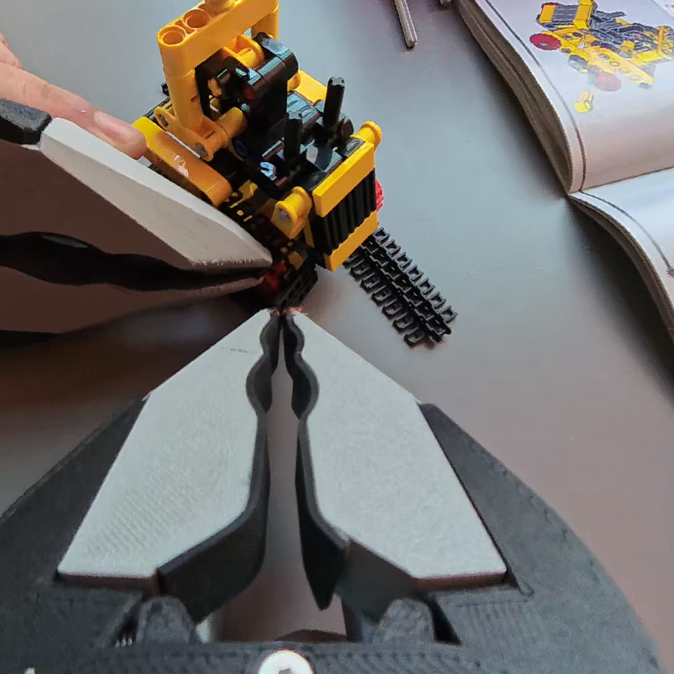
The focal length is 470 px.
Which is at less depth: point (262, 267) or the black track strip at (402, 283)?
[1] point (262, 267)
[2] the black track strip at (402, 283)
1

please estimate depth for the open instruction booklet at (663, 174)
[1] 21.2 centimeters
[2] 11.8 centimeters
1

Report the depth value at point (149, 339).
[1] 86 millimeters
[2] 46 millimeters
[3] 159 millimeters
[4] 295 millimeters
3

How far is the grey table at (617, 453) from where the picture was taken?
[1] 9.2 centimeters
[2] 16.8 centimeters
2

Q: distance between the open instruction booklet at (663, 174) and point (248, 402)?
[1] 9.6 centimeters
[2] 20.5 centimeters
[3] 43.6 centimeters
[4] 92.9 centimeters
2

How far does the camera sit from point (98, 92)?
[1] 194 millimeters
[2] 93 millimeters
1

